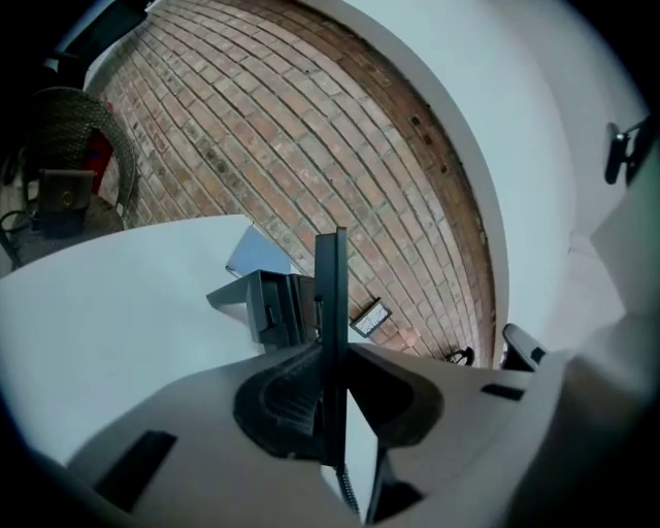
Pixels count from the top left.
Camera distance of pixel (356, 275) (cm)?
Answer: About 52.5 cm.
pixel (256, 315) or pixel (380, 274) nearer to camera
Answer: Pixel (256, 315).
How far does pixel (430, 261) lie from the point of view of this shot (cm)?
Answer: About 54.1 cm.
